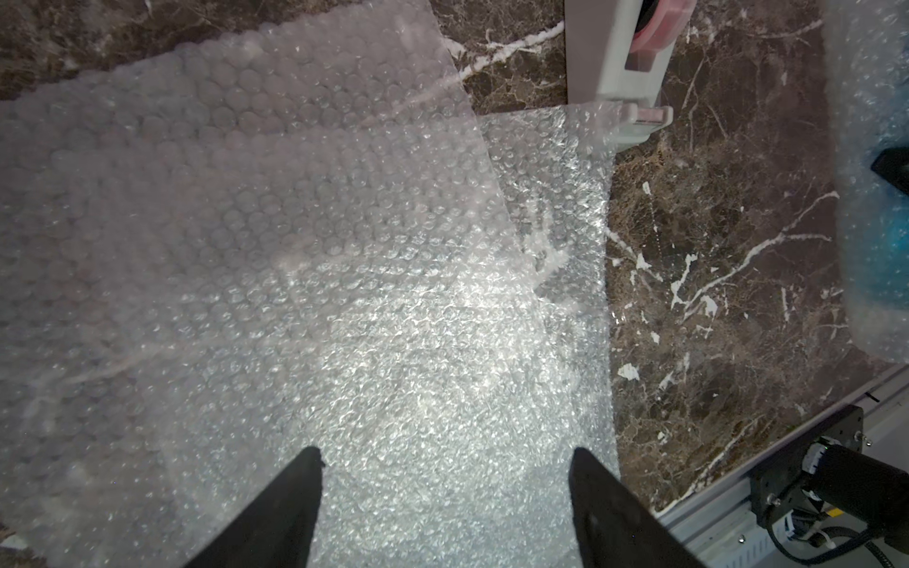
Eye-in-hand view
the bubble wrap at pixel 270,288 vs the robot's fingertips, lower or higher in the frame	higher
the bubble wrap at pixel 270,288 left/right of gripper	left
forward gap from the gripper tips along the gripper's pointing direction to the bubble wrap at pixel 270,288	9.6 cm
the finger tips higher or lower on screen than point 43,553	higher
